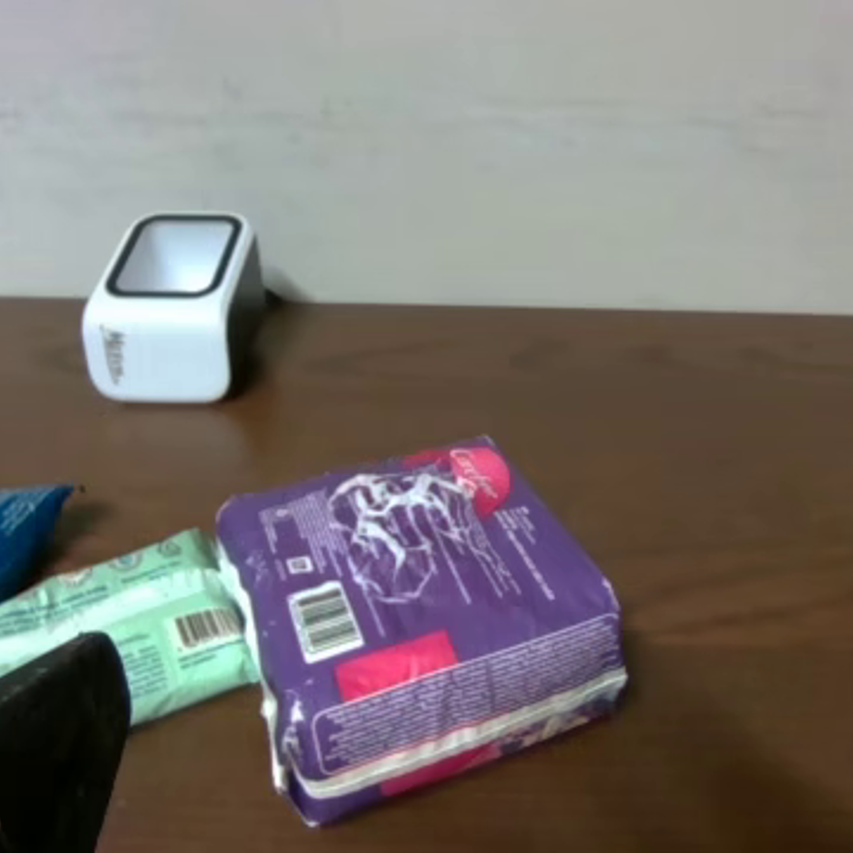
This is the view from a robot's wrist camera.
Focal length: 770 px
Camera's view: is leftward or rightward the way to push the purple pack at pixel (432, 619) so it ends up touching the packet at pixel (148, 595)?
leftward
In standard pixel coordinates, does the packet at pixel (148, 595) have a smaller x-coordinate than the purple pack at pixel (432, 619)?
yes
